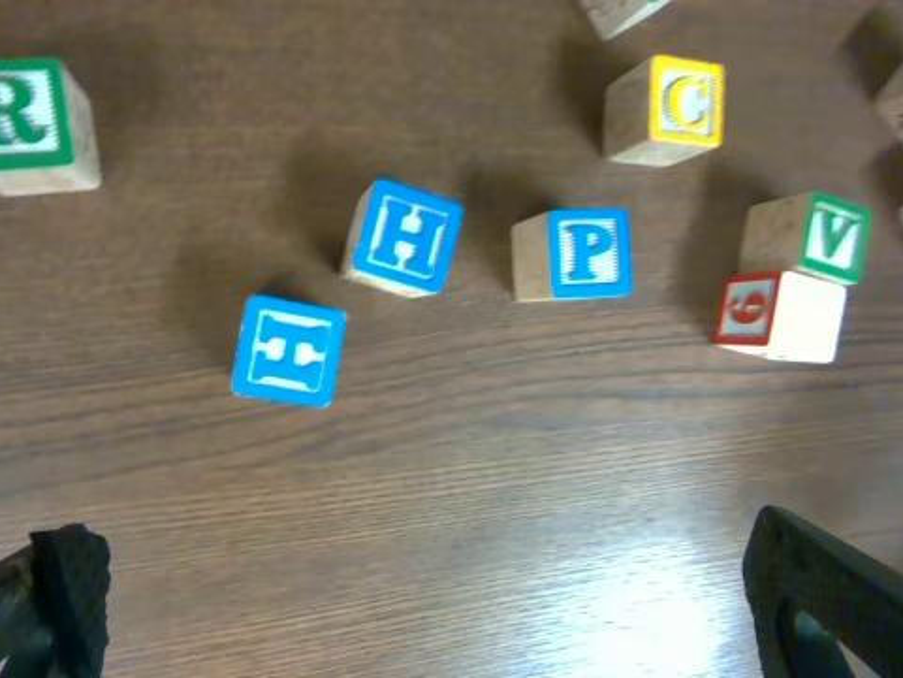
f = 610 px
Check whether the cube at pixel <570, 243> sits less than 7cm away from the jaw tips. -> No.
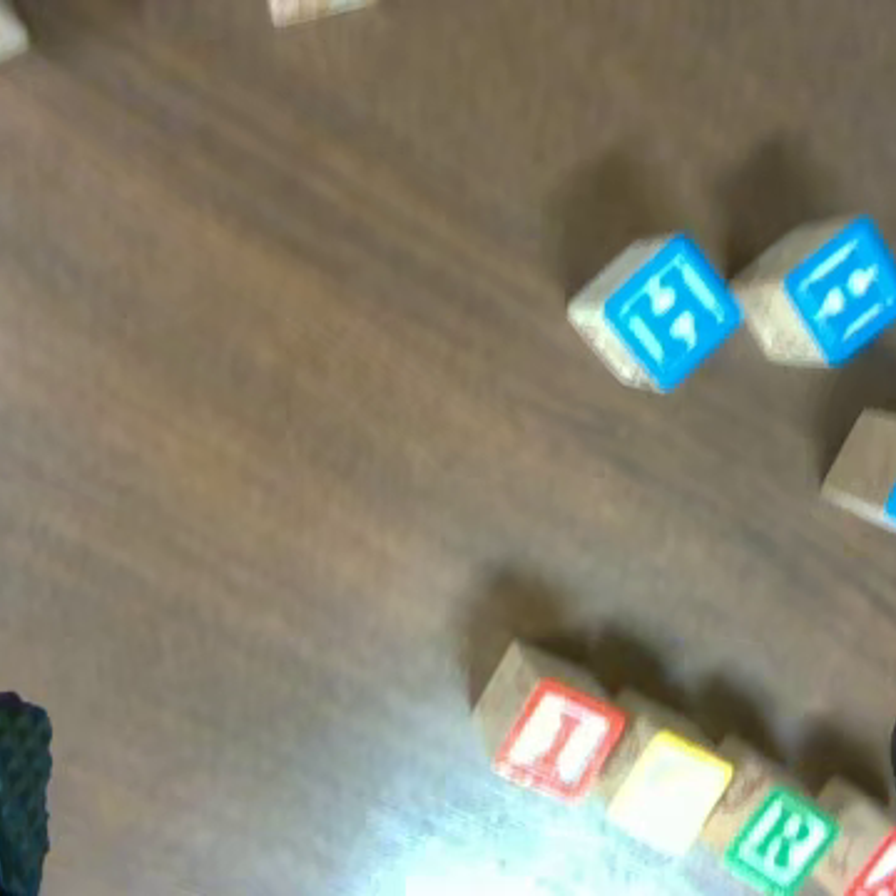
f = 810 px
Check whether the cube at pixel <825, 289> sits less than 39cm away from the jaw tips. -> Yes.
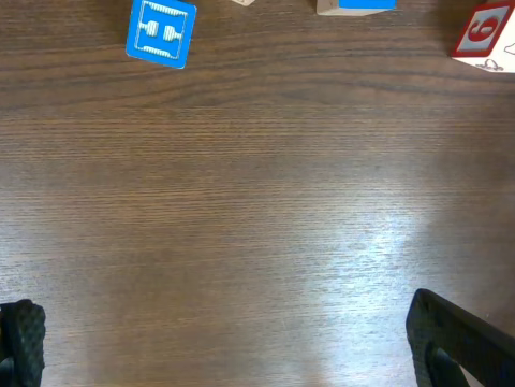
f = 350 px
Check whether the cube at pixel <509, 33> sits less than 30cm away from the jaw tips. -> Yes.
